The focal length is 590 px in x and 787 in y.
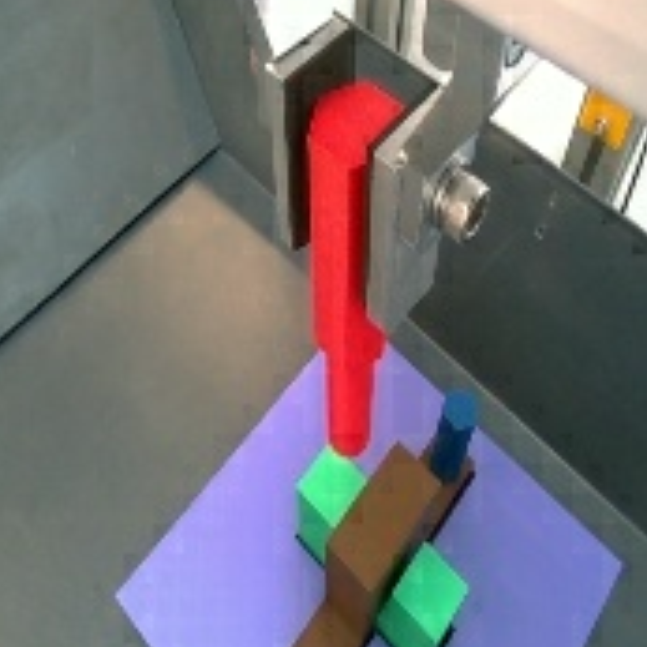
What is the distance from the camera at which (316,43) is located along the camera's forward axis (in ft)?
0.431

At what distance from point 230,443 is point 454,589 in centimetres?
21.6

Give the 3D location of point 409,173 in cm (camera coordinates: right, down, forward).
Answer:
(1.6, -2.1, 11.3)

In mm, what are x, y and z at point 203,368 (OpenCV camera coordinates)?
(-101, 29, 492)

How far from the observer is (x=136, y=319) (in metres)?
0.514

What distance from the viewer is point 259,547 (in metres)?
0.367

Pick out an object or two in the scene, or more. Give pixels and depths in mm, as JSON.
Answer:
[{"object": "blue peg", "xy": [450, 431], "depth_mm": 341}, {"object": "board", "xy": [368, 589], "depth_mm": 279}]

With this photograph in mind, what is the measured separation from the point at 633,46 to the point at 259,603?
1.091ft

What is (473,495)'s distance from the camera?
0.384 meters

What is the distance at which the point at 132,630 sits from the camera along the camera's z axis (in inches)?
15.49

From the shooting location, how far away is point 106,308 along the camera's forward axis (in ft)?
1.701

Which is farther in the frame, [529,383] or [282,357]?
[282,357]

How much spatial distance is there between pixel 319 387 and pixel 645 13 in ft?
1.196

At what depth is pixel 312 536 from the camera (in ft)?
1.146

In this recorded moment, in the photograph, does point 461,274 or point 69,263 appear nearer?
point 461,274

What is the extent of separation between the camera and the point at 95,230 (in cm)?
54.1

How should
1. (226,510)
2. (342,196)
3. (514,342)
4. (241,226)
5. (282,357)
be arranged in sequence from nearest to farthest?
(342,196) < (226,510) < (514,342) < (282,357) < (241,226)

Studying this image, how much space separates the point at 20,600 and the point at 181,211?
29.5cm
